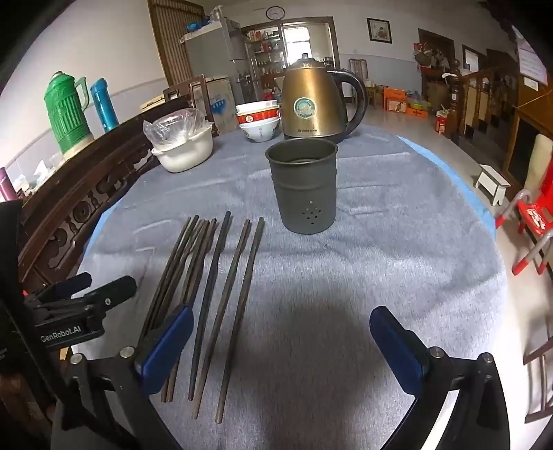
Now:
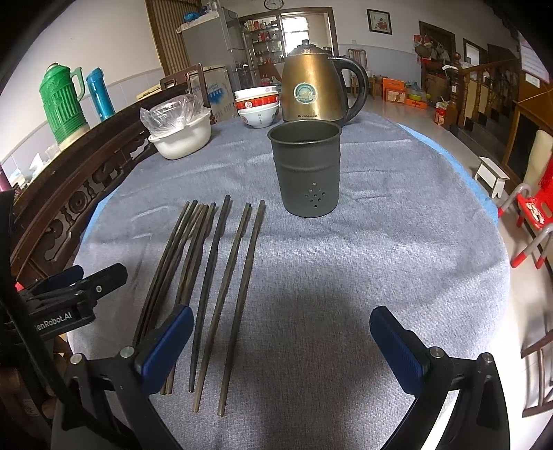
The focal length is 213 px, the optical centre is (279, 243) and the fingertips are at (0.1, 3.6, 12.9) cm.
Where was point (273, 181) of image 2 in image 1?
[272, 197]
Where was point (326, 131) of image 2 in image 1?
[322, 149]
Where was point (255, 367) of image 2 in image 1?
[251, 378]
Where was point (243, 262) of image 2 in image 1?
[242, 278]
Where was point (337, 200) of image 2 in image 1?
[334, 217]
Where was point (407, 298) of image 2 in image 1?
[400, 313]
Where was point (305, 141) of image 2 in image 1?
[302, 159]
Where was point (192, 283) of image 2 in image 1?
[193, 297]
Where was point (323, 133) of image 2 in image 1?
[319, 151]
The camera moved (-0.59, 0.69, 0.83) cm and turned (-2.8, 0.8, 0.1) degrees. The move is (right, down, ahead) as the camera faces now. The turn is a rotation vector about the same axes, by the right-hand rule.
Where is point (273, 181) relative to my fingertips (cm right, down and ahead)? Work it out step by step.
Same point in image 1: (272, 197)
Lens distortion: small
With the camera's turn undone = (272, 197) rotated by (2.8, -0.8, -0.1) degrees = (269, 186)
Disparity in y = 186 - 181 = 5 px, too small to triangulate
Depth by eye ≈ 32.4 cm
Right of the camera ≈ -1.0 cm
Down from the camera ≈ -9.8 cm
Offset = (right, down, depth) - fingertips = (-1.0, -9.8, 32.4) - (0.1, 3.6, 12.9) = (-1.1, -13.4, 19.5) cm
Between the fingers? no
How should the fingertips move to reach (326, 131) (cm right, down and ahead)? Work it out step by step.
Same point in image 1: (322, 149)
Lens distortion: too large to triangulate
Depth by eye ≈ 22.1 cm
Right of the camera ≈ 5.5 cm
Down from the camera ≈ -13.3 cm
Offset = (right, down, depth) - fingertips = (5.5, -13.3, 22.1) - (0.1, 3.6, 12.9) = (5.4, -16.9, 9.2) cm
Between the fingers? no
